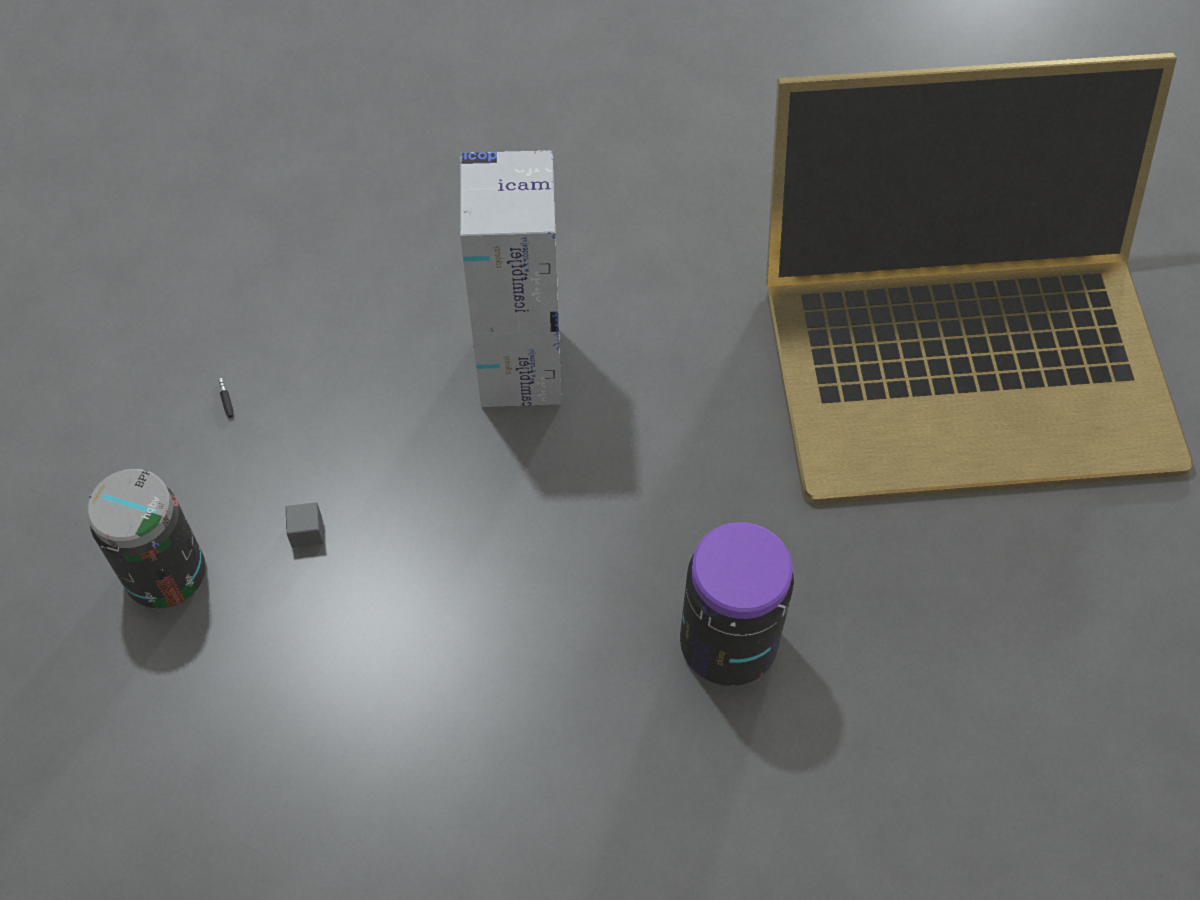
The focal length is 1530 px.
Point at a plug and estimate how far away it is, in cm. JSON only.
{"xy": [226, 399], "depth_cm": 126.8}
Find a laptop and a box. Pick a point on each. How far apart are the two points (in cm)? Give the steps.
Laptop: at (967, 278), depth: about 132.7 cm
Box: at (511, 275), depth: about 112.0 cm
Difference in the image plane: about 38.4 cm
Depth difference = 132.7 - 112.0 = 20.7 cm
Total distance = sqrt(difference in the image plane^2 + depth difference^2) = sqrt(38.4^2 + 20.7^2) = 43.6 cm
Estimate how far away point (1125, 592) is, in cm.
118.7
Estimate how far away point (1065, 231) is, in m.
1.310
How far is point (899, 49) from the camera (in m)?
1.483
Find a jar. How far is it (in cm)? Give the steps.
Pixel: (146, 538)
Opposite edges: (108, 561), (184, 515)
Span in the image = sqrt((184 - 108)^2 + (561 - 515)^2) = 89 px
Actual span: about 6.2 cm
Distance = focal length * actual span / span in the image = 1530 * 6.2 / 89 = 106.6 cm
